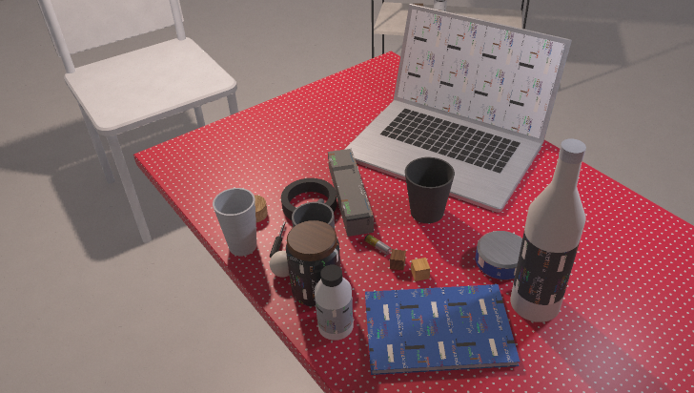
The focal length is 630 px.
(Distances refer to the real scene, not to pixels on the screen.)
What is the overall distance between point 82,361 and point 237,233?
1.003 metres

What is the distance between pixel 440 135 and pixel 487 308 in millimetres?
451

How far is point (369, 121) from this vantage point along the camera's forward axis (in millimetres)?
1364

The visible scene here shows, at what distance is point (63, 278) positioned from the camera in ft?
6.584

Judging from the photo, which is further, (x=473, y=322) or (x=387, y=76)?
(x=387, y=76)

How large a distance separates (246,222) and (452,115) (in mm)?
547

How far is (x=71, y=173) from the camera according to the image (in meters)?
2.413

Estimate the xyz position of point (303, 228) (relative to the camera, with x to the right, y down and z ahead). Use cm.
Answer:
(-6.5, 4.8, 94.8)

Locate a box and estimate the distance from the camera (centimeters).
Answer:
[350,193], 112.5 centimeters

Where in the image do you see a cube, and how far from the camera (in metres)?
(420, 269), 1.002 metres

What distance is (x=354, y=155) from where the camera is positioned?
49.46 inches

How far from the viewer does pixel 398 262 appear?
102.5 centimetres

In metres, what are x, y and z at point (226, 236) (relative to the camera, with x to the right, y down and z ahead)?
(-0.198, 0.065, 1.046)

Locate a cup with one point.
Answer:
[239,223]

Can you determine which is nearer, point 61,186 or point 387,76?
point 387,76

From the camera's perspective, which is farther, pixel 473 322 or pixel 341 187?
pixel 341 187

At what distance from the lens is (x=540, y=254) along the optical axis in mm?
858

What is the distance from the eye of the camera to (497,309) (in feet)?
3.122

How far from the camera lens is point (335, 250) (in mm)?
934

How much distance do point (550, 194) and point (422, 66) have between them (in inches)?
23.65
